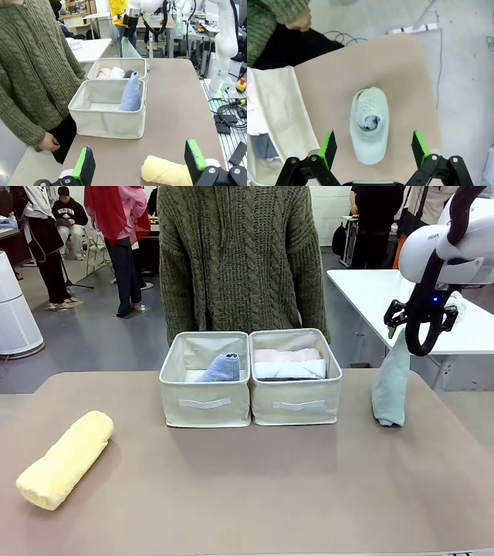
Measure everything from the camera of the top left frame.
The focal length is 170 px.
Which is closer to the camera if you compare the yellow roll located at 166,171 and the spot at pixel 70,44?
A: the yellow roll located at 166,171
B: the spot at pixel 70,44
A
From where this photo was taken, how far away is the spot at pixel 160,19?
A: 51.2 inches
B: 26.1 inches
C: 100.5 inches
C
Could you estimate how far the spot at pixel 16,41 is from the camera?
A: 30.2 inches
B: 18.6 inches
B
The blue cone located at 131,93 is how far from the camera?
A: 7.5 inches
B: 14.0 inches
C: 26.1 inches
C
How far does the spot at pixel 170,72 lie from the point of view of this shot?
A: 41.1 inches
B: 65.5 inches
A
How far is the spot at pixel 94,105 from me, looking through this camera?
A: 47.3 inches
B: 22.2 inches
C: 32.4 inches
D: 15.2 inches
C
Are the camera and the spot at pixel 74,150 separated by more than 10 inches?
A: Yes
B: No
A
